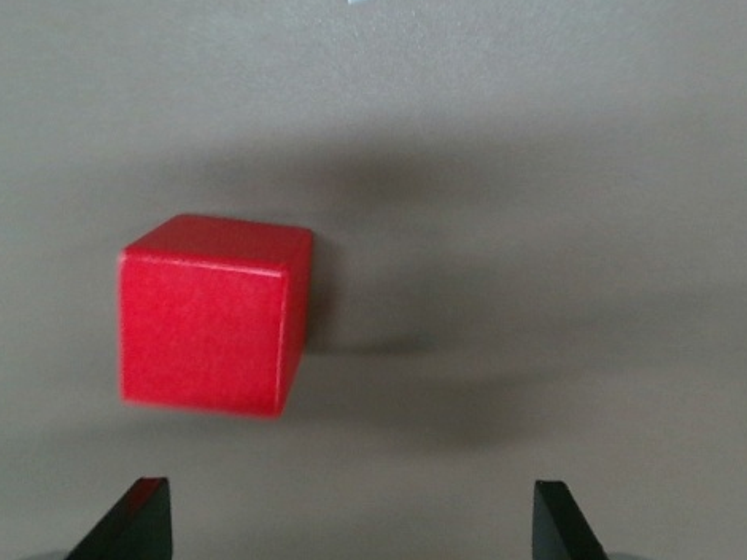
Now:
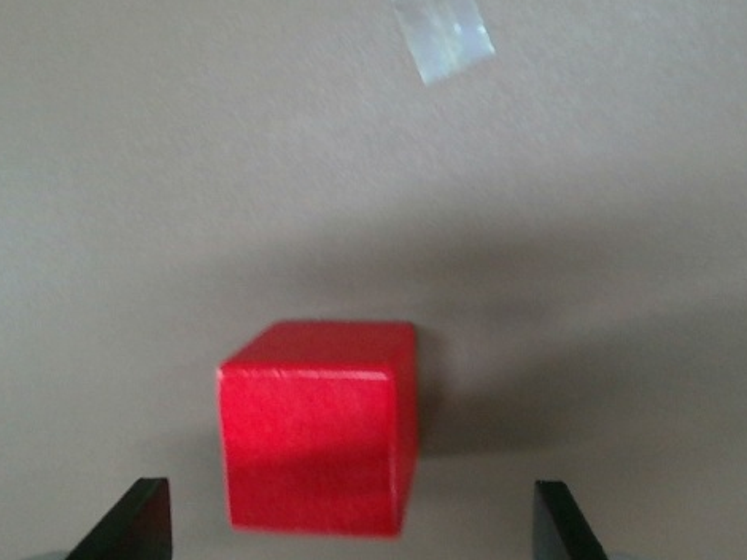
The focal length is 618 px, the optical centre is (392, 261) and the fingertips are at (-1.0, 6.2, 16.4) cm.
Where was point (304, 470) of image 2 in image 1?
[196, 352]
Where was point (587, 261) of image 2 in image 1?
[486, 188]
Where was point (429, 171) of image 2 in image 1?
[343, 88]
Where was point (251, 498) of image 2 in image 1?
[144, 374]
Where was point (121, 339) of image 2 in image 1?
[17, 215]
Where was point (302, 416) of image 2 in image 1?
[198, 303]
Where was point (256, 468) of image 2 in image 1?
[150, 347]
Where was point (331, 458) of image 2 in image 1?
[222, 344]
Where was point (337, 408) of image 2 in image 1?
[232, 299]
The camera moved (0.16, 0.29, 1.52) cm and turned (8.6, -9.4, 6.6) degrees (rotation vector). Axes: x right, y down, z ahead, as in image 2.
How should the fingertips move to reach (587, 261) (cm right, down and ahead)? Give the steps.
Same point in image 1: (486, 188)
Lens distortion: small
Corrected for the turn = (486, 188) rotated by (-8.6, 9.4, -6.6) degrees = (588, 263)
Disparity in y = 263 - 261 = 2 px, too small to triangulate
Depth ≈ 19.2 cm
Right of the camera = (x - centre x) · depth / focal length = (587 - 392) · 19.2 / 618 = 6.1 cm
Down from the camera = (y - centre y) · depth / focal length = (261 - 261) · 19.2 / 618 = 0.0 cm
Offset = (right, down, depth) - fingertips = (6.1, 0.0, 19.2) - (-1.0, 6.2, 16.4) = (7.1, -6.2, 2.8) cm
If I closed now, would that point be between the fingertips? no
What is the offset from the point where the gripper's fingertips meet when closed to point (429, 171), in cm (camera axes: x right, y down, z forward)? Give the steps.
Same point in image 1: (343, 88)
Lens distortion: small
Corrected for the turn = (343, 88) rotated by (-8.6, 9.4, -6.6) degrees = (431, 186)
Disparity in y = 186 - 171 = 15 px
Pixels from centre = 186 - 261 = -75 px
Depth = (focal length · move down - pixels from centre · move ahead) / disparity = (618 · 0.29 - (-75) · 1.52) / 15 = (179.22 - (-114)) / 15 = 293.22 / 15 = 19.5 cm
Right of the camera = (x - centre x) · depth / focal length = (429 - 392) · 19.5 / 618 = 1.2 cm
Down from the camera = (y - centre y) · depth / focal length = (171 - 261) · 19.5 / 618 = -2.8 cm
Offset = (right, down, depth) - fingertips = (1.2, -2.8, 19.5) - (-1.0, 6.2, 16.4) = (2.2, -9.0, 3.1) cm
If I closed now, would that point be between the fingertips? no
